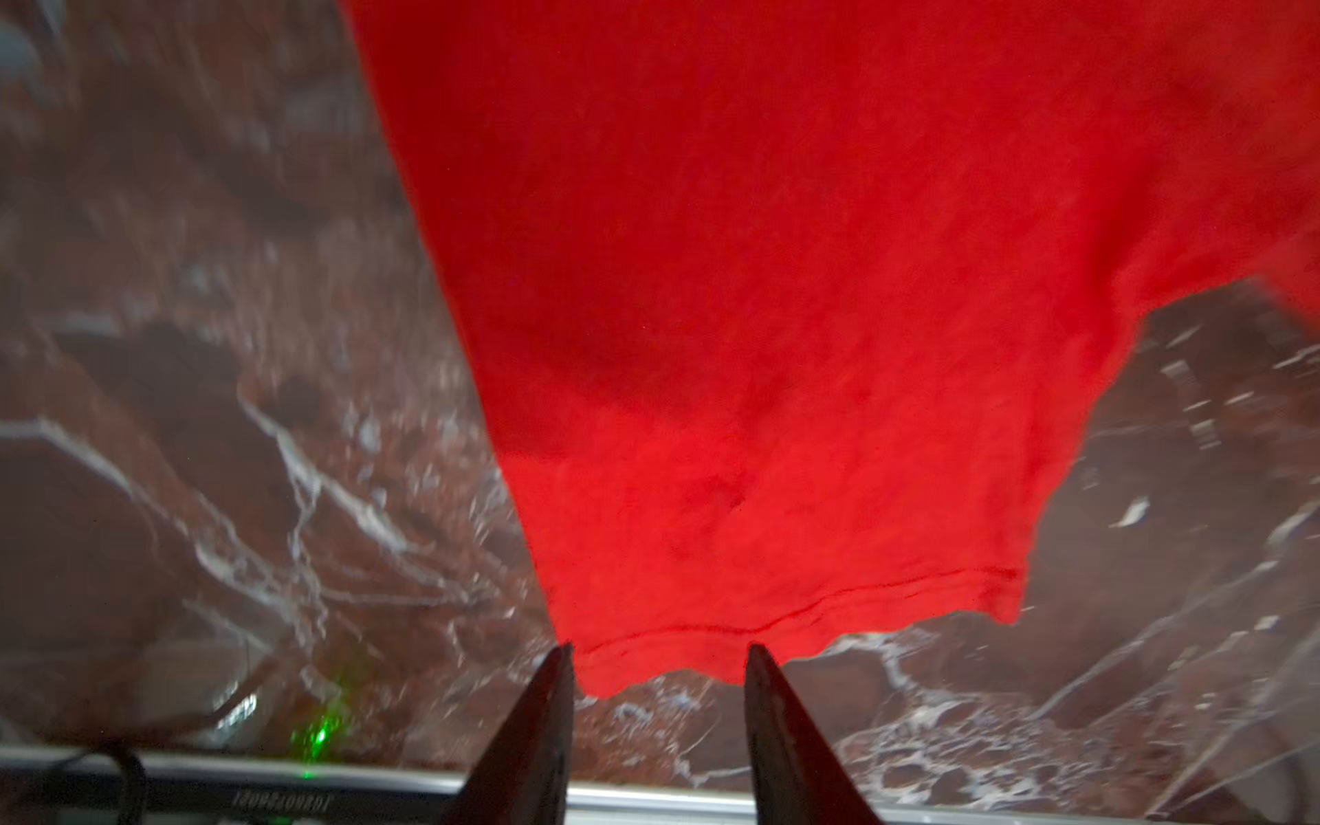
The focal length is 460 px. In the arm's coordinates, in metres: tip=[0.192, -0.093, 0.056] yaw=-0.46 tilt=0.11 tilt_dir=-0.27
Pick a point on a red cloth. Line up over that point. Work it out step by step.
Red cloth: at (808, 238)
Where the gripper would land: (635, 511)
Gap right in the picture: about 0.043 m
Gap up in the picture: about 0.073 m
Picture right, in the arm's axes = (cos(yaw), sin(yaw)) = (cos(-0.46), sin(-0.46)) = (0.896, -0.444)
Picture up, in the arm's axes = (-sin(yaw), cos(yaw)) = (0.444, 0.896)
Move = gap right * picture right + gap up * picture up = 0.043 * (0.896, -0.444) + 0.073 * (0.444, 0.896) = (0.071, 0.046) m
New position = tip + move = (0.192, -0.093) + (0.071, 0.046) = (0.263, -0.047) m
Length of the move = sqrt(0.071^2 + 0.046^2) = 0.085 m
Lined up before moving (within 0.02 m)? 0.085 >= 0.02, so no
